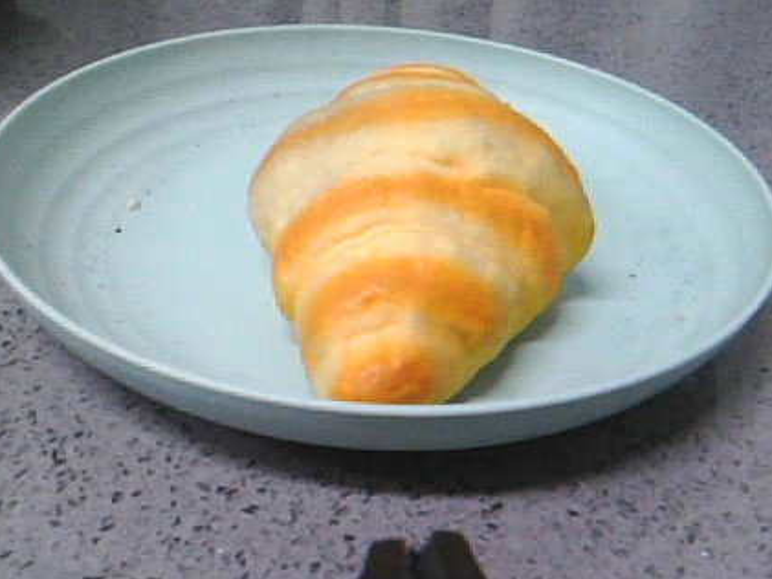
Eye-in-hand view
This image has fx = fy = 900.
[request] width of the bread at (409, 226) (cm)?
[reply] Something like 7.5cm.
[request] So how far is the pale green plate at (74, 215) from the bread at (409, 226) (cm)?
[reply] Around 10.3cm.
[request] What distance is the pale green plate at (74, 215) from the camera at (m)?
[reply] Approximately 0.240m.
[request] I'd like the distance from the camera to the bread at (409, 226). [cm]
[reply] That's 18.8cm.
